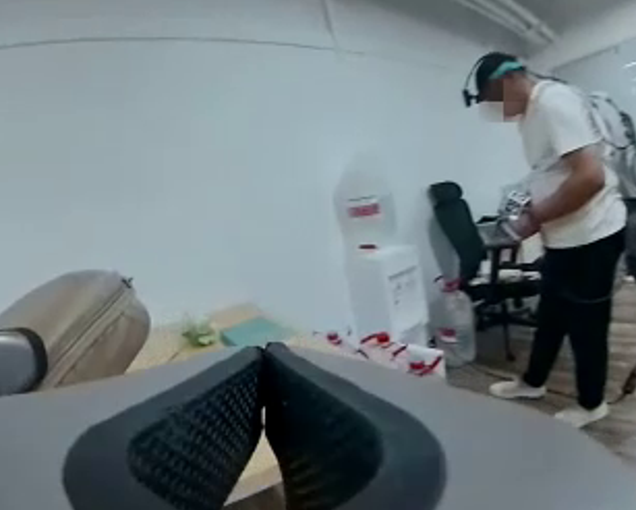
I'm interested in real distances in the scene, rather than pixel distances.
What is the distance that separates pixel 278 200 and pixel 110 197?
873 mm

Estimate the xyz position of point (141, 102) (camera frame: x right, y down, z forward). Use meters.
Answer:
(-0.859, -0.732, 1.272)

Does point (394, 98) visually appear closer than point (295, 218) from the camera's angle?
No

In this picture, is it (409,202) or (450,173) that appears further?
(450,173)

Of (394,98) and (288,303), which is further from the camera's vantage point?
(394,98)

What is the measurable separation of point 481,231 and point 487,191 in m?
0.67

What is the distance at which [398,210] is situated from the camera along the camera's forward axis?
2.22 m

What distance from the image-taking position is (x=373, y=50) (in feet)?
6.96

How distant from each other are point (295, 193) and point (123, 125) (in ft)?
3.25

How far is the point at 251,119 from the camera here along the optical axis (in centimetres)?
160.2

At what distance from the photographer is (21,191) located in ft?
3.31

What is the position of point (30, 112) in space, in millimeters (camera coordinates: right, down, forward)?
(-1313, -600, 981)

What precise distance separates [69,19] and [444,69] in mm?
3023

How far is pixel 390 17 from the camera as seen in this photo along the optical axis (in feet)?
7.38

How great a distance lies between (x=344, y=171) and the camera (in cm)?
195.8

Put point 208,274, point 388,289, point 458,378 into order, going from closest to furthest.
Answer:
point 208,274
point 388,289
point 458,378

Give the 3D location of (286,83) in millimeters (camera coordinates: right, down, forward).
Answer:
(-164, -1024, 1716)

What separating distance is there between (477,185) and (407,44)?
1.41 meters

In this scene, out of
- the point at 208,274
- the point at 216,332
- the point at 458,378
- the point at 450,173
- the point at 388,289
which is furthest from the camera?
the point at 450,173

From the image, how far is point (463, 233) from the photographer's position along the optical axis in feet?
7.74

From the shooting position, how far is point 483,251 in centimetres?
242.3

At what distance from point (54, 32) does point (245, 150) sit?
3.981 feet

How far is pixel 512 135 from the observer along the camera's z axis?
3.31 meters
